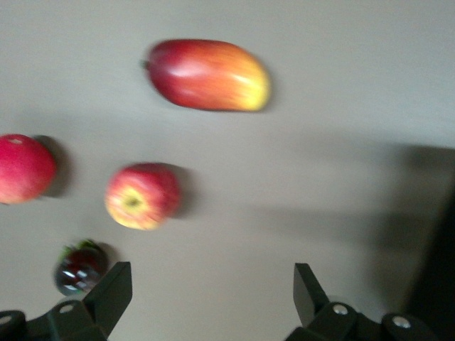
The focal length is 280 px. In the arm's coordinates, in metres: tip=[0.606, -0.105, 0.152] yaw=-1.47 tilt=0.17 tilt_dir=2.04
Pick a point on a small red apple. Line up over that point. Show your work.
Small red apple: pixel (27, 163)
Spot straight below the gripper: (243, 206)
Error right in the image ≈ -0.230 m
Error up in the image ≈ 0.056 m
Image right, in the arm's axes = (cos(yaw), sin(yaw)) = (cos(-1.47), sin(-1.47)) = (0.101, -0.995)
Image up, in the arm's axes = (-sin(yaw), cos(yaw)) = (0.995, 0.101)
Move = error right × image right + error up × image up = -0.230 × (0.101, -0.995) + 0.056 × (0.995, 0.101) = (0.032, 0.235) m
New position = tip + move = (0.606, -0.105) + (0.032, 0.235) = (0.638, 0.130) m
Distance to move = √(0.032² + 0.235²) = 0.237 m
Lined up before the move (within 0.02 m)? 0.237 ≥ 0.02, so no
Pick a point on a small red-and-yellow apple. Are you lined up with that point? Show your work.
Small red-and-yellow apple: pixel (143, 192)
Spot straight below the gripper: (243, 206)
Error right in the image ≈ -0.091 m
Error up in the image ≈ 0.029 m
Image right, in the arm's axes = (cos(yaw), sin(yaw)) = (cos(-1.47), sin(-1.47)) = (0.101, -0.995)
Image up, in the arm's axes = (-sin(yaw), cos(yaw)) = (0.995, 0.101)
Move = error right × image right + error up × image up = -0.091 × (0.101, -0.995) + 0.029 × (0.995, 0.101) = (0.020, 0.093) m
New position = tip + move = (0.606, -0.105) + (0.020, 0.093) = (0.626, -0.012) m
Distance to move = √(0.020² + 0.093²) = 0.095 m
Lined up (within 0.02 m)? 0.095 ≥ 0.02, so no
